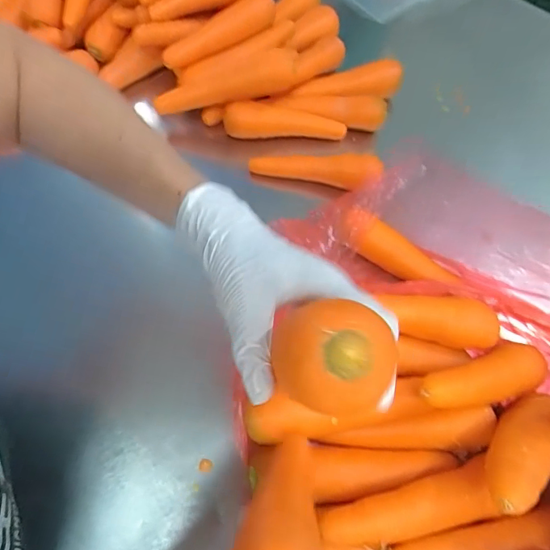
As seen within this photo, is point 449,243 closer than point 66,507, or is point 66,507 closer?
point 66,507

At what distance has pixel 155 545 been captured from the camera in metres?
0.356

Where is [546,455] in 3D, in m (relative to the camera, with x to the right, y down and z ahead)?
(0.205, 0.137, 0.318)

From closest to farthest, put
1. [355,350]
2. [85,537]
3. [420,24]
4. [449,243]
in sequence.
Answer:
[355,350] → [85,537] → [449,243] → [420,24]

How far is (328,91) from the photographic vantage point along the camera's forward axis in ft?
2.016

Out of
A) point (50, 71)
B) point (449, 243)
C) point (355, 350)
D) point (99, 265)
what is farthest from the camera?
point (99, 265)

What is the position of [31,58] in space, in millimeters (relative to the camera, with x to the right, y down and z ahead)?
(-163, -145, 275)

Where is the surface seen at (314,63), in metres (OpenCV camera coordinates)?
(0.058, -0.314, 0.618)

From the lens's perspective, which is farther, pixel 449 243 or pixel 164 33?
pixel 164 33

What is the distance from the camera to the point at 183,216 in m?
0.258

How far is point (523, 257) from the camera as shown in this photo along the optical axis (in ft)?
1.370

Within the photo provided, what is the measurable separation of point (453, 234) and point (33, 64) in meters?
0.413

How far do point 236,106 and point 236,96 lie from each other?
0.013 m

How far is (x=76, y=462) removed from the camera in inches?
15.18

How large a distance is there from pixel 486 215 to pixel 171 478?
0.409 m

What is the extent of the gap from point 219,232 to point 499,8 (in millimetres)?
772

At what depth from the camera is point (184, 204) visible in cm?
25.8

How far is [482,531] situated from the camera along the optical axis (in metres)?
0.335

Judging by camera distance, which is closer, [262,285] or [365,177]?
[262,285]

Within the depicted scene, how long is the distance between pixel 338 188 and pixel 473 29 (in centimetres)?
45.5

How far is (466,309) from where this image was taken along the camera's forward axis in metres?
0.394

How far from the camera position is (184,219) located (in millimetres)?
258

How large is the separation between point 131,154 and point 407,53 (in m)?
0.687
